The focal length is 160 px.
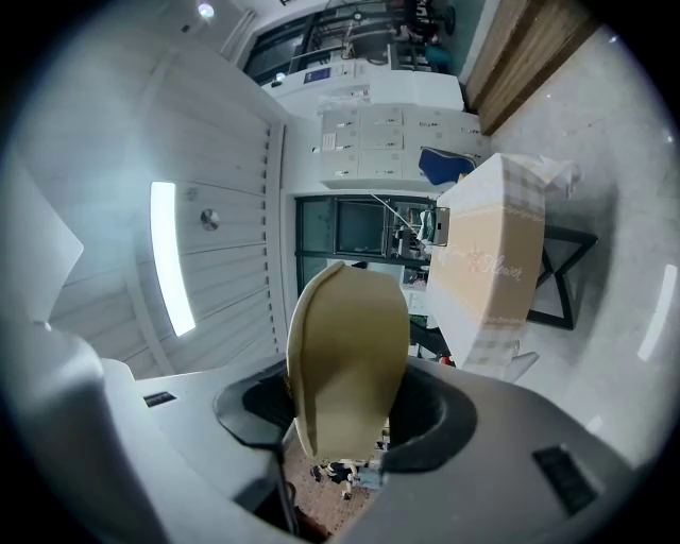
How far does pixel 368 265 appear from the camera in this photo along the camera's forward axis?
118.78 inches

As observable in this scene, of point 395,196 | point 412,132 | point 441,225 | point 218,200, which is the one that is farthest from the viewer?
point 395,196

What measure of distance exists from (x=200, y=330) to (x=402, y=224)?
360.9cm

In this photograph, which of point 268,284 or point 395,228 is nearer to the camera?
point 395,228

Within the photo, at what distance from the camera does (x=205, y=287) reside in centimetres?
183.4

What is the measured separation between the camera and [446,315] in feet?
2.823

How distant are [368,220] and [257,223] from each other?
2069mm

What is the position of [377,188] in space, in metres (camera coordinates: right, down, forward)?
(0.510, -1.308, 2.255)

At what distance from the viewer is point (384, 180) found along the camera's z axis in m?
1.853

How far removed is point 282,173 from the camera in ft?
8.919

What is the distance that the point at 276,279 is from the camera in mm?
3187

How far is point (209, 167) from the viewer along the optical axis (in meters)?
1.591

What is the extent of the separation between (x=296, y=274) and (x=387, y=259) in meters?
2.022

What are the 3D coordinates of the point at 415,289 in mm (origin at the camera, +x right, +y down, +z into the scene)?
(1012, 207, 2163)

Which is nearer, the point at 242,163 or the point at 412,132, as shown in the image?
the point at 412,132

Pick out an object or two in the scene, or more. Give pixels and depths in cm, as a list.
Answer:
- table (488, 255): 48.9 cm
- container (345, 357): 7.5 cm

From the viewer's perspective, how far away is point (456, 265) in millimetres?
782

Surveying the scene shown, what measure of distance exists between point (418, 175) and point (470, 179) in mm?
1337
